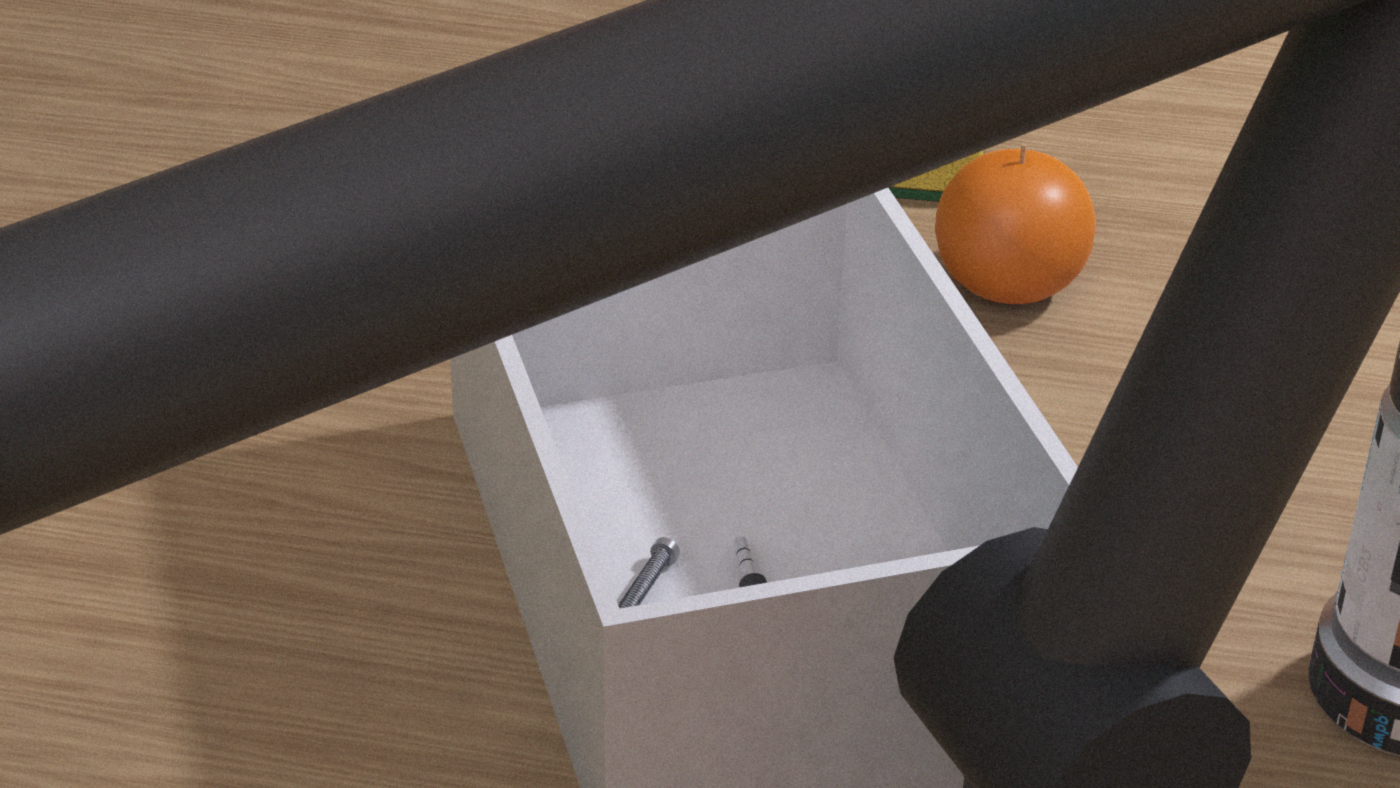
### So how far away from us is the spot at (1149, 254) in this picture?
Estimated at 127.1 cm.

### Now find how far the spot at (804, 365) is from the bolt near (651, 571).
Roughly 18.5 cm in a straight line.

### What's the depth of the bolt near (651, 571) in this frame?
I'd estimate 103.2 cm.

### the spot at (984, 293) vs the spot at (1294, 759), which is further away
The spot at (984, 293).

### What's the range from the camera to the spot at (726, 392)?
About 115.7 cm.

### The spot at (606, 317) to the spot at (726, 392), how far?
7.4 cm or so.

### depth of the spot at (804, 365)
I'd estimate 117.6 cm.

